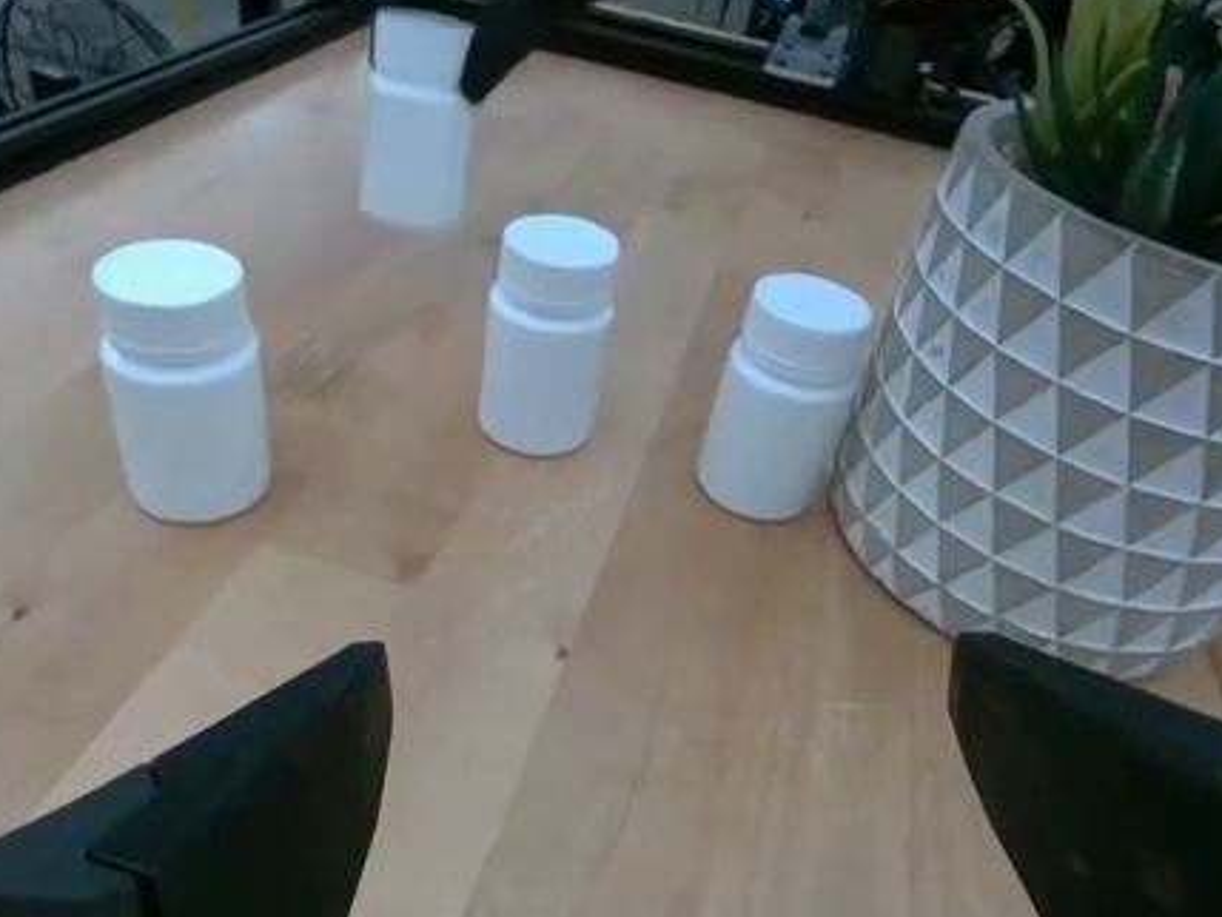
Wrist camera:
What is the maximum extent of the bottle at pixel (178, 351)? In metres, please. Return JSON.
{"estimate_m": 0.077}

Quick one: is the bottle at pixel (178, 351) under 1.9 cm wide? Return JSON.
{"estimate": false}

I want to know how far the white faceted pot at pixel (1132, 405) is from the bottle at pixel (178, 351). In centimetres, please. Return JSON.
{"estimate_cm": 22.9}

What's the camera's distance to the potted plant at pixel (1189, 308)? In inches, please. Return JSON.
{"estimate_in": 7.8}

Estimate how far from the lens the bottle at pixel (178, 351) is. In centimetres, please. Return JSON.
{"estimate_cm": 22.8}

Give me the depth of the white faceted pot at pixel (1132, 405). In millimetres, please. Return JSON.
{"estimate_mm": 212}

